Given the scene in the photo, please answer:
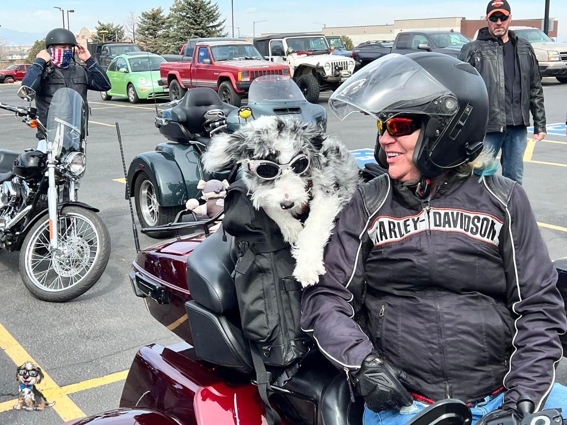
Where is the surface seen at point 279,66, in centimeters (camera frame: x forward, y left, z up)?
(1670, 12, 392)

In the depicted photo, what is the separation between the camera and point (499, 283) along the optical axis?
5.86ft

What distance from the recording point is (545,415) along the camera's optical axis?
1308mm

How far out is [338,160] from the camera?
1922mm

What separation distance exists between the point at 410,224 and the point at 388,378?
1.53ft

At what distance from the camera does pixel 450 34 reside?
1931 centimetres

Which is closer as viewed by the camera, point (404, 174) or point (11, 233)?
point (404, 174)

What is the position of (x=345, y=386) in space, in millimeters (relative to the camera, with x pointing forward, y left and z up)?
(1764, -176, -493)

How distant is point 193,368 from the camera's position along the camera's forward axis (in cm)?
217

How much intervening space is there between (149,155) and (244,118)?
4.85ft

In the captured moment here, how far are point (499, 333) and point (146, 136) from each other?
1212 cm

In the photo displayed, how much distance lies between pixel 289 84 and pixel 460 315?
451 cm

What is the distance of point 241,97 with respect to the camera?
663 inches

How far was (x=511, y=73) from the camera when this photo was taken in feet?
18.8

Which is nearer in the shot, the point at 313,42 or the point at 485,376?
the point at 485,376

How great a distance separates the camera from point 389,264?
1.85m

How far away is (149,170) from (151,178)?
89 millimetres

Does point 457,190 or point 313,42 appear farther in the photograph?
point 313,42

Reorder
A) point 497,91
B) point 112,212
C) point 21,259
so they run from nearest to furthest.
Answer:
point 21,259 → point 497,91 → point 112,212

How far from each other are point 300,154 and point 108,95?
867 inches

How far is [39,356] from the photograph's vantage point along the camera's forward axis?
377 cm

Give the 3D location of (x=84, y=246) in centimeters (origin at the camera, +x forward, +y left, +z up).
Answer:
(463, 148, -25)

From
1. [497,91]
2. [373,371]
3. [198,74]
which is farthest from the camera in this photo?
[198,74]
